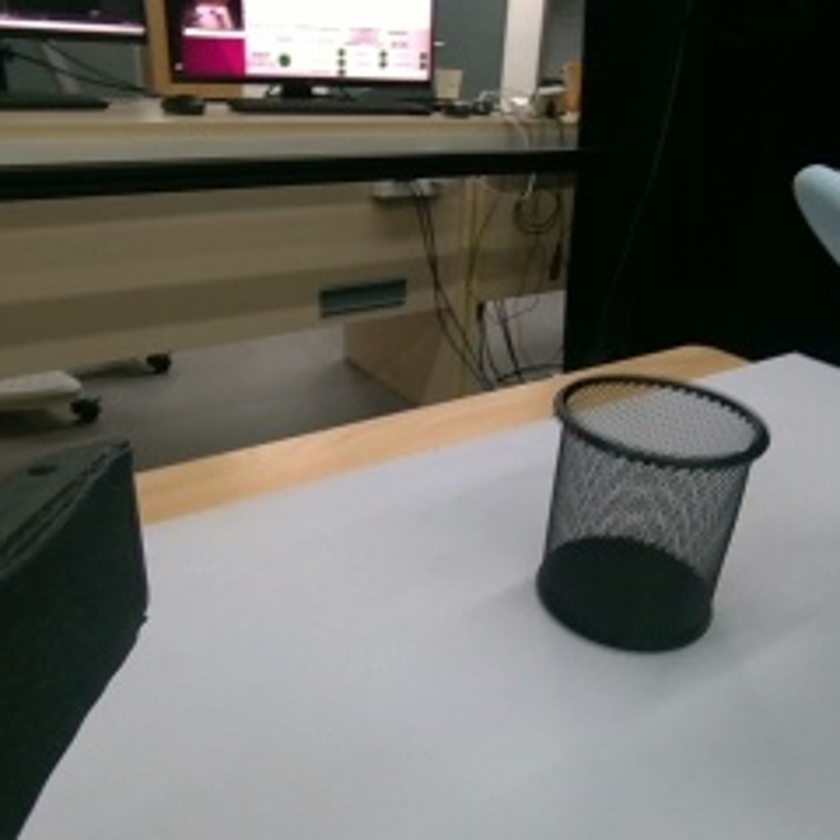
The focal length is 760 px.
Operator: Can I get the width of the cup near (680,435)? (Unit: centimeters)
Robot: 7.5 cm
